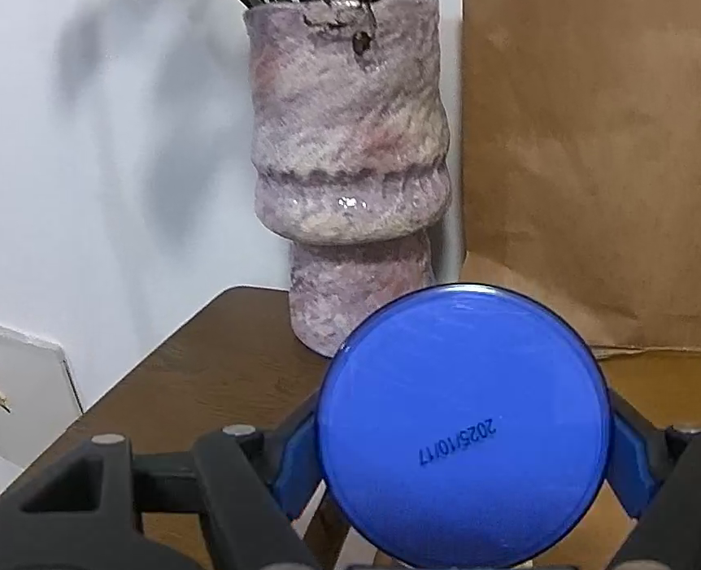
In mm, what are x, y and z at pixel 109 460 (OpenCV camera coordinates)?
(-40, 29, 91)

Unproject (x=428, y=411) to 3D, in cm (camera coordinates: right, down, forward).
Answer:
(1.5, 2.6, 12.2)

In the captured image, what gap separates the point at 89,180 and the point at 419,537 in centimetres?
60.4

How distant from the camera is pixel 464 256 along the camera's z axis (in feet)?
1.533

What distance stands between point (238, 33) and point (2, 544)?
1.572 ft

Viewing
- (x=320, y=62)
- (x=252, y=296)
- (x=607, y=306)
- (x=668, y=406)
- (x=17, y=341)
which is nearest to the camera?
(x=668, y=406)

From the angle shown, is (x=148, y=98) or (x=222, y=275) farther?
(x=222, y=275)

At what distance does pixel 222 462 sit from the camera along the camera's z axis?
0.095m

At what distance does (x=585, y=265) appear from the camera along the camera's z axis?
0.366 meters

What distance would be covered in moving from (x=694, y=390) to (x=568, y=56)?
0.212 metres

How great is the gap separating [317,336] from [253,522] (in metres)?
0.348

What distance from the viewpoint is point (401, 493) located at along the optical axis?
0.400 feet

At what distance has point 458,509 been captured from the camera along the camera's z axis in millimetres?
119

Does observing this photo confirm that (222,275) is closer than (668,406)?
No

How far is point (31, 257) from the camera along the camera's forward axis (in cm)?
72.2

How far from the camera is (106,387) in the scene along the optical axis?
0.768m

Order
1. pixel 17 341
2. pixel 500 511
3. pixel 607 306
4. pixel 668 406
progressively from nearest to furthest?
pixel 500 511
pixel 668 406
pixel 607 306
pixel 17 341

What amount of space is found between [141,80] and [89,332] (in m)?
0.342

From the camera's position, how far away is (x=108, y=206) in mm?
620

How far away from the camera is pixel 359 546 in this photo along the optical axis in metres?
0.253

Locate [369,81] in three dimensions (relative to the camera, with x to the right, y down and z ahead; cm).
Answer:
(0.8, -11.3, 32.7)

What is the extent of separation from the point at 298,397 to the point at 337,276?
3.26 inches

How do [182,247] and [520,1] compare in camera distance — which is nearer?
[520,1]
